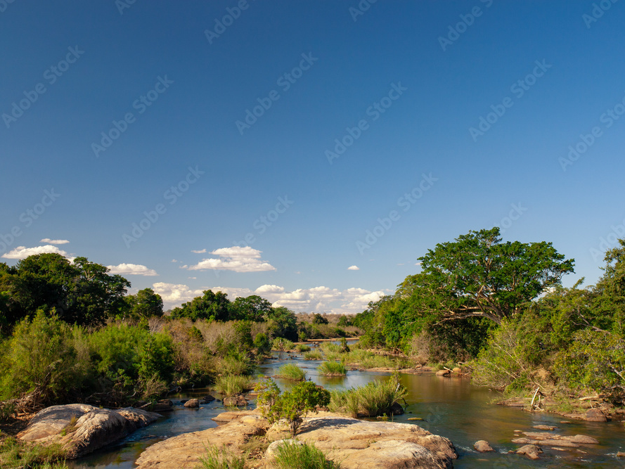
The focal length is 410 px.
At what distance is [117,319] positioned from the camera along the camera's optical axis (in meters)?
40.5

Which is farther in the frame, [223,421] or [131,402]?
[131,402]

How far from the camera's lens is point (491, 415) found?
20.5 meters

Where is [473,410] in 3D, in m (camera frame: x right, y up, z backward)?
(8.64, -9.43, -21.96)

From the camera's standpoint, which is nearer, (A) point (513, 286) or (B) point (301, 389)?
(B) point (301, 389)

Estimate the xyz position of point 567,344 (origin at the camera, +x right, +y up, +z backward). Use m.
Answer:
(12.73, -5.51, -20.37)

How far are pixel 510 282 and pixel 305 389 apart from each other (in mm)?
23715

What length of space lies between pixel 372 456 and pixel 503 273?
2409 cm

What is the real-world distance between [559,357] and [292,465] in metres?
13.4

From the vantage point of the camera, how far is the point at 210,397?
26260 mm

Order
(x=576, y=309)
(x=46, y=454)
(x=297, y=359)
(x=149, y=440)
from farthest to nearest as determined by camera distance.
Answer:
1. (x=297, y=359)
2. (x=576, y=309)
3. (x=149, y=440)
4. (x=46, y=454)

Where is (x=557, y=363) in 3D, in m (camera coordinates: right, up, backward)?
(10.65, -5.63, -17.78)

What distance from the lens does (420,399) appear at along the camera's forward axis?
25.3m

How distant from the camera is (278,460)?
441 inches

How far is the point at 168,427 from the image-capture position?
18478mm

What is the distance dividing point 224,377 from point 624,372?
2363 cm

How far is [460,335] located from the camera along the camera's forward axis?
38899 millimetres

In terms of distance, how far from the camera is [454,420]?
777 inches

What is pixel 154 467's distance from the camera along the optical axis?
12514 mm

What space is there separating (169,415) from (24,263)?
26126 mm

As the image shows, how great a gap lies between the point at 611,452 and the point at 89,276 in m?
45.5

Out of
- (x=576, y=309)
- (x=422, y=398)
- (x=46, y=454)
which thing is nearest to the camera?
(x=46, y=454)

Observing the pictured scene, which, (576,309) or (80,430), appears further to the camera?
(576,309)
